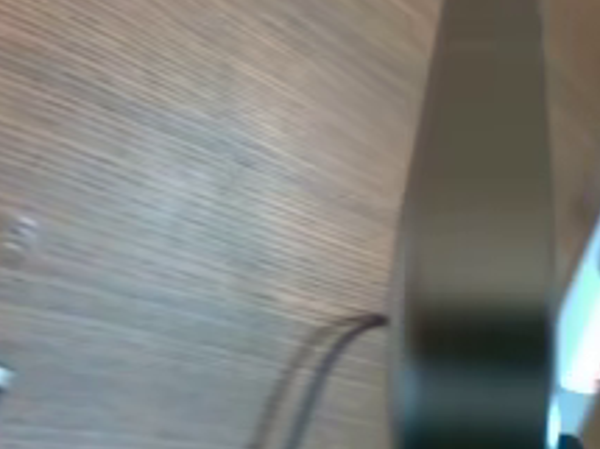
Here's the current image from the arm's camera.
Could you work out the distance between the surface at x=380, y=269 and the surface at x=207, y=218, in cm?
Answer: Around 10cm.
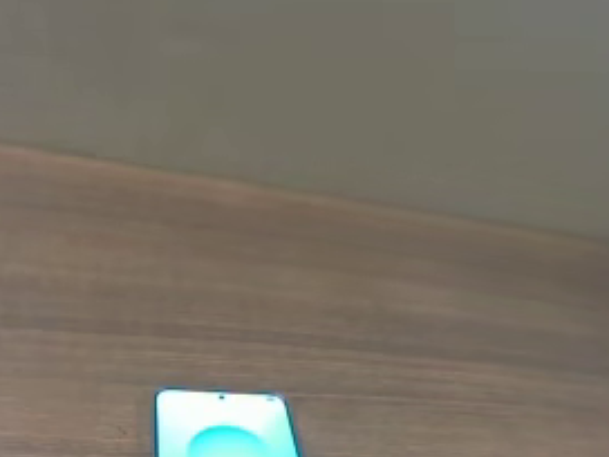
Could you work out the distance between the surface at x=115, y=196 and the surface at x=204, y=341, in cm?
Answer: Around 18cm.
